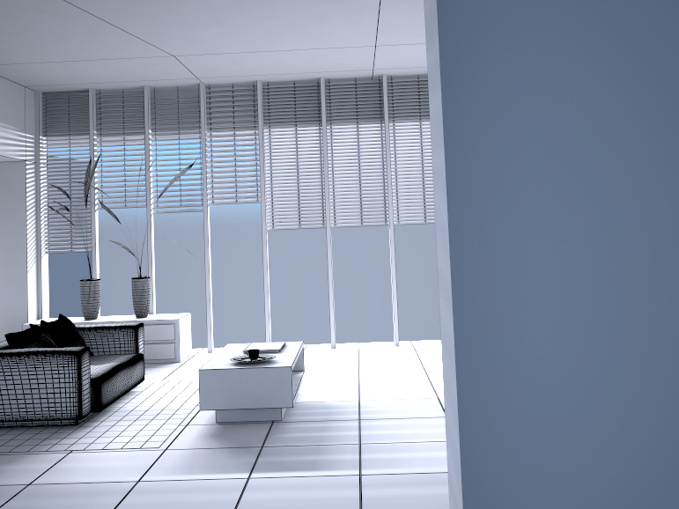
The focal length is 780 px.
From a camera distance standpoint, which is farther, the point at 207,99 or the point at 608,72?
the point at 207,99

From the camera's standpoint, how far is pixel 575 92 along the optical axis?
2.51 m

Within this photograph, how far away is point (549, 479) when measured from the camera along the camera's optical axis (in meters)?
2.56

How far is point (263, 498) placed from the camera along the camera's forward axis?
400 centimetres

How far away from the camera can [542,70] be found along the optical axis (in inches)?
98.9

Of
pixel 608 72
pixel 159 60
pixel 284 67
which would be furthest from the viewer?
pixel 284 67

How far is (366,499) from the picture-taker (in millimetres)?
3936

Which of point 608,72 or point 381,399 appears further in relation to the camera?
point 381,399

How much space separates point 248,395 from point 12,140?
14.8ft

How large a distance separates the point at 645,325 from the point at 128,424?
4.09m

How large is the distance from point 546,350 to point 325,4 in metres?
4.05

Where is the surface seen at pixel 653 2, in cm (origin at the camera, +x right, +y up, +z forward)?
(103, 83, 250)

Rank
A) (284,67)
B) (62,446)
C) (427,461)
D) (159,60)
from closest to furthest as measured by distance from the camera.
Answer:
(427,461)
(62,446)
(159,60)
(284,67)

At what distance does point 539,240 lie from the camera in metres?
2.53

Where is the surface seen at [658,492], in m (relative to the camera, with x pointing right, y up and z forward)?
(1.00, -0.74, 2.55)

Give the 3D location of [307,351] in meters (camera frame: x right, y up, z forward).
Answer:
(-0.35, -1.05, 8.62)

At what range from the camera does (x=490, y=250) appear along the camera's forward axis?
2.54 meters

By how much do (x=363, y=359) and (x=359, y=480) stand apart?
375cm

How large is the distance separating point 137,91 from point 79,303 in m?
12.7

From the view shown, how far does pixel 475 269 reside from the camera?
2538 mm

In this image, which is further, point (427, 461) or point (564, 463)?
point (427, 461)

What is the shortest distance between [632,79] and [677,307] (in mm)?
747

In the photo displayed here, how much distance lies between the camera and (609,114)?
98.8 inches
